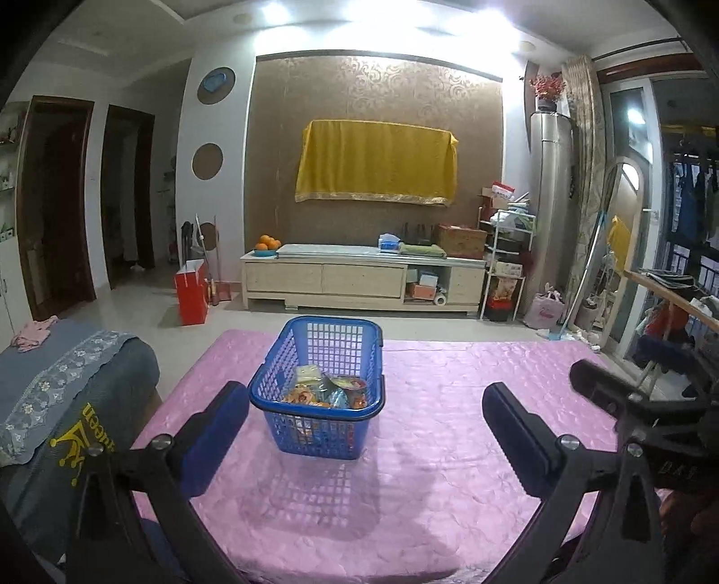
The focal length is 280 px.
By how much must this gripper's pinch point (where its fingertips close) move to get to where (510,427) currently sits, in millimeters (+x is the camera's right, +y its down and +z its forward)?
(54, 12, -47)

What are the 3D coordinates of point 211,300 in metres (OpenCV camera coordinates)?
(-1.191, -0.008, 1.925)

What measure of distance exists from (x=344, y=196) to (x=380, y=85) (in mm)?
988

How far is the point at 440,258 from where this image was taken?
72.37 inches

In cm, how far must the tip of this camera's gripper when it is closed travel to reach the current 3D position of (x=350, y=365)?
45.0

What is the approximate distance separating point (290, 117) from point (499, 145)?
1708mm

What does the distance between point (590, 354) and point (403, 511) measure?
2.583ft

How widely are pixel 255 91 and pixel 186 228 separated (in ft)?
4.14

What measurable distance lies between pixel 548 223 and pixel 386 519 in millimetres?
2132

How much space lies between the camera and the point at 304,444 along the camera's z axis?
354 mm

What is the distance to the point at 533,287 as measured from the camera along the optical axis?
72.38 inches

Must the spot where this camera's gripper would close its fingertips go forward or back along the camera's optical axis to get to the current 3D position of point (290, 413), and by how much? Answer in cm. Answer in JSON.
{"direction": "forward", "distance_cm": 17.3}

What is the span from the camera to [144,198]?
2517mm

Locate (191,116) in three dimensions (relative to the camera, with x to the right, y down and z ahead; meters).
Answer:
(-1.472, -1.578, 1.605)

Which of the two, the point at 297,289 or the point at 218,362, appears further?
the point at 297,289

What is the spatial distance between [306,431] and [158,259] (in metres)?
3.73

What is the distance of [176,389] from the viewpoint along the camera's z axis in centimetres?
46.1

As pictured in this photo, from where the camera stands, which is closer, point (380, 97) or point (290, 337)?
point (290, 337)

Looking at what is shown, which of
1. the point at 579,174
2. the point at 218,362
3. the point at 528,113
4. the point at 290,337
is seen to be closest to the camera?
the point at 290,337

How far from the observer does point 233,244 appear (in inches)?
81.54

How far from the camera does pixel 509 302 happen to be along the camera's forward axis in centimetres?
188.8

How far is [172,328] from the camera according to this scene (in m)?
1.53

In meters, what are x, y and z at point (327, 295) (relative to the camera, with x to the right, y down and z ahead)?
(-0.249, -0.041, 1.886)

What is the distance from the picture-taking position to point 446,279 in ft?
6.26

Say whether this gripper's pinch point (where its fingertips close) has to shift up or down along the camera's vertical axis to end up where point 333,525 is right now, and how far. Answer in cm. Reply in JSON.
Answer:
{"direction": "down", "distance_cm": 25.0}

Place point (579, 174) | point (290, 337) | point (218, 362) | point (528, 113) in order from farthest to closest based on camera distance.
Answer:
point (528, 113) → point (579, 174) → point (218, 362) → point (290, 337)
